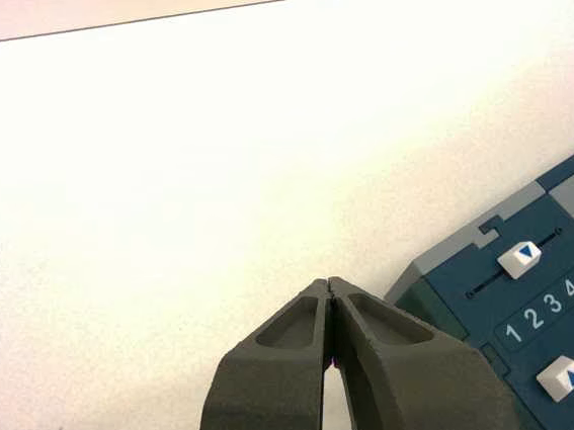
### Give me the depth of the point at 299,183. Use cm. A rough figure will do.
29 cm

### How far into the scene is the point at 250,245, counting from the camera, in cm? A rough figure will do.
27 cm

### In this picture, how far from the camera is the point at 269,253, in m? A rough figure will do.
0.26 m

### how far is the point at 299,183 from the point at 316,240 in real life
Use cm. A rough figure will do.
4 cm

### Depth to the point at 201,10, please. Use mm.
364 mm

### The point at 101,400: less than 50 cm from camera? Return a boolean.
true

